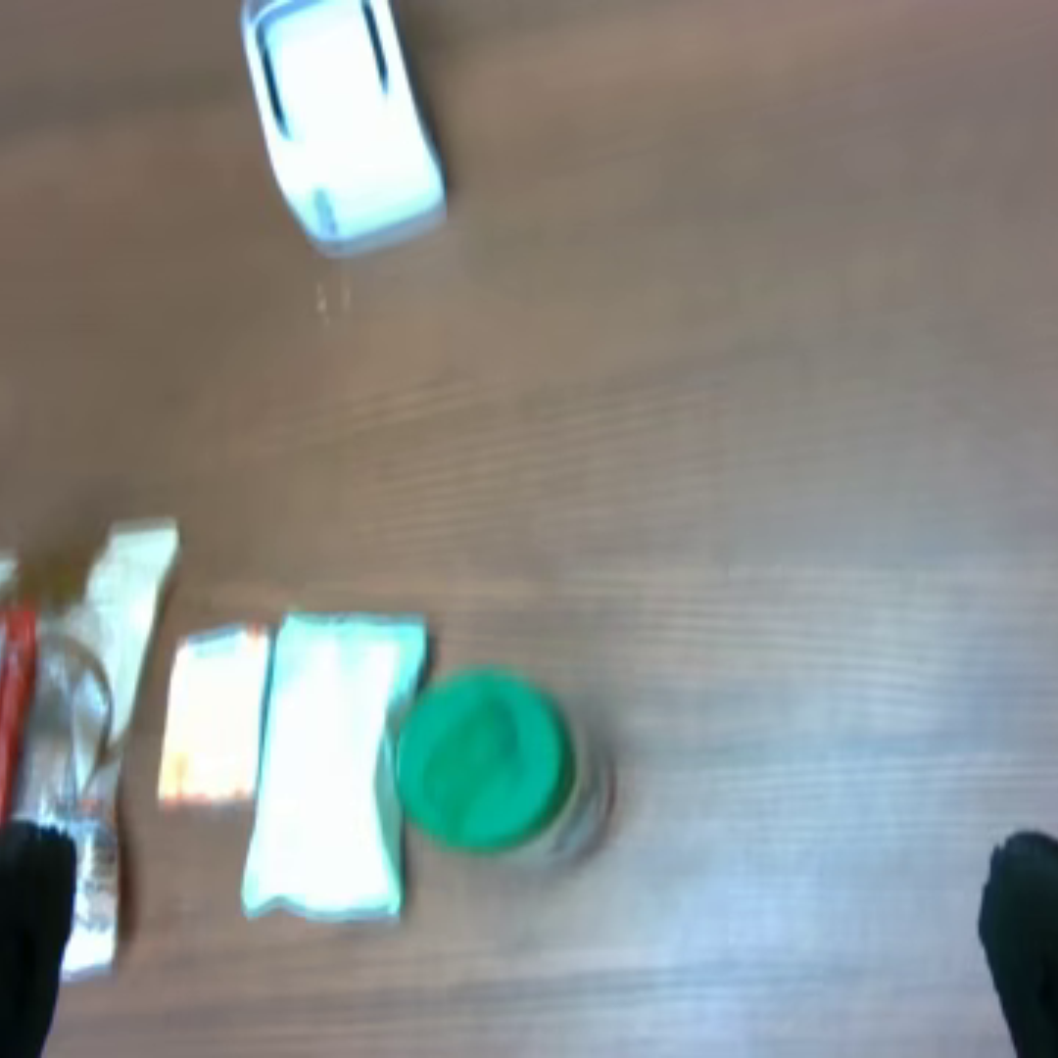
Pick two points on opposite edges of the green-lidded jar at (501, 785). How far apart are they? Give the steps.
Real span ≈ 6.3 cm
Endpoints: (489, 853), (521, 677)
Span in pixels = √((521 - 489)² + (853 - 677)²) = 179 px
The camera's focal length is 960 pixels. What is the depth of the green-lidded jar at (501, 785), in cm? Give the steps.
Distance from the camera = focal length · real span / span in pixels = 960 · 6.3 / 179 = 33.8 cm
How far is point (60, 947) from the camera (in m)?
0.095
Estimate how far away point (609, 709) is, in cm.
42.3
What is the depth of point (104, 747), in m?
0.486
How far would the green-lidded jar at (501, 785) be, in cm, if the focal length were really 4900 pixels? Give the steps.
Distance from the camera = focal length · real span / span in pixels = 4900 · 6.3 / 179 = 172.5 cm
